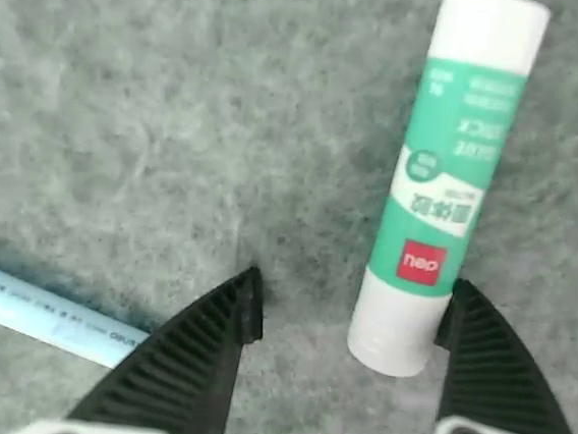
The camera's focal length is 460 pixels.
camera to the glue stick at <443, 172> distance pls
I need it in metres. Tell me briefly. -> 0.095 m.
Less than 0.04 m from the camera: is that where the spot at pixel <493, 158> is? -> no
Could you tell me how far apart the glue stick at <443, 172> and the spot at pixel <102, 145> really are (metres)? Tell me briefly. -> Just about 0.078 m.
Which of the spot at pixel <520, 325> or the spot at pixel <355, 1> is the shorter distance from the camera? Answer in a sentence. -> The spot at pixel <355, 1> is closer to the camera.
Relative to the camera, is the spot at pixel <102, 145> farther off than the spot at pixel <500, 379>? -> yes
